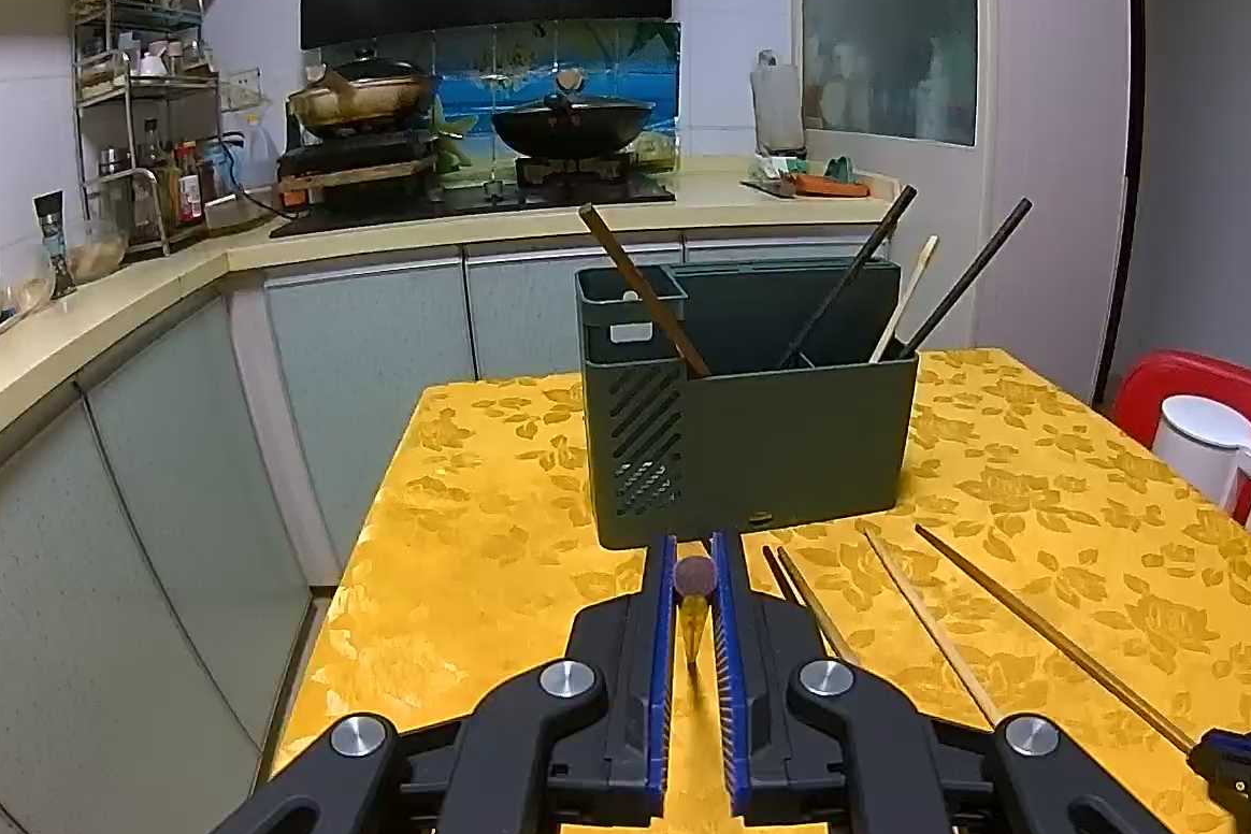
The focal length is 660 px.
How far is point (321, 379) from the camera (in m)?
1.05
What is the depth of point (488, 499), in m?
0.47
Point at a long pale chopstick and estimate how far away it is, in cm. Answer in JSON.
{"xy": [1035, 619], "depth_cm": 33.5}
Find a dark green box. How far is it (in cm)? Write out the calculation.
Pixel: (753, 445)
Opposite edges: (742, 264), (761, 527)
Size in the image = sqrt((761 - 742)**2 + (527 - 264)**2) = 264 px
True size ~ 17.1 cm
Depth = focal length * true size / size in the image = 660 * 17.1 / 264 = 42.8 cm
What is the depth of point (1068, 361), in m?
1.02
